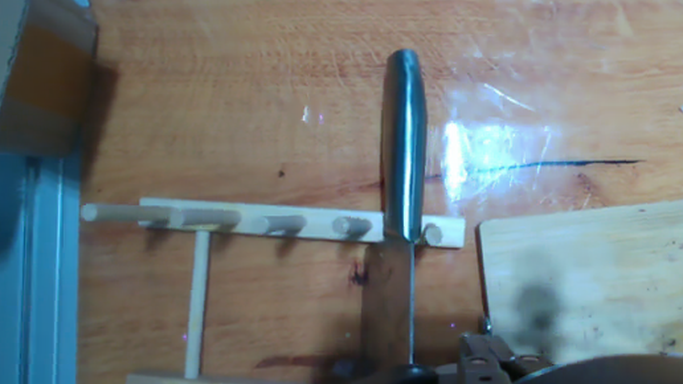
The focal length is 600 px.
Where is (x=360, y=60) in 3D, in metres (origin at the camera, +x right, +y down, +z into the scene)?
(0.013, -0.089, 0.407)

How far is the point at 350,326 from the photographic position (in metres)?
0.396

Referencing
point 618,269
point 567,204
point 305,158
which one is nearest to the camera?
point 618,269

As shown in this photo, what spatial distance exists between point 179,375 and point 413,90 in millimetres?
244

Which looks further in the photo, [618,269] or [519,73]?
[519,73]

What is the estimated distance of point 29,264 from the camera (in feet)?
1.413

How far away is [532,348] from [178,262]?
0.240 m

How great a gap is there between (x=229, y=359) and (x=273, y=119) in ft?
0.540

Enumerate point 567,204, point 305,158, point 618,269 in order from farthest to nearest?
point 305,158 → point 567,204 → point 618,269

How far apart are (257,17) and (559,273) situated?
26.2cm

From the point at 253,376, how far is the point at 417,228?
164 millimetres

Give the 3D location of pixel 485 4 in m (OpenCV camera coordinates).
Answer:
(0.095, -0.124, 0.397)

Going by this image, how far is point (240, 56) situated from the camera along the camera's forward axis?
41.8 cm

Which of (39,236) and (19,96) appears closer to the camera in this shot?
(19,96)

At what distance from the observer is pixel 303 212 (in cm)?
39.1

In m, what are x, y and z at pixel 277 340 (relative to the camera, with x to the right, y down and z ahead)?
(-0.043, 0.100, 0.403)

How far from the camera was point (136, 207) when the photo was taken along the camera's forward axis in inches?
13.47

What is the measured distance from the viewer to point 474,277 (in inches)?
15.22

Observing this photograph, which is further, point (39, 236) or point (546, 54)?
point (39, 236)

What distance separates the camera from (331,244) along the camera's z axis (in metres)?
0.401

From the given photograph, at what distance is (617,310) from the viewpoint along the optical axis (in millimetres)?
356

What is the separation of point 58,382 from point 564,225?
355 millimetres

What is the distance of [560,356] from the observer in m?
0.359
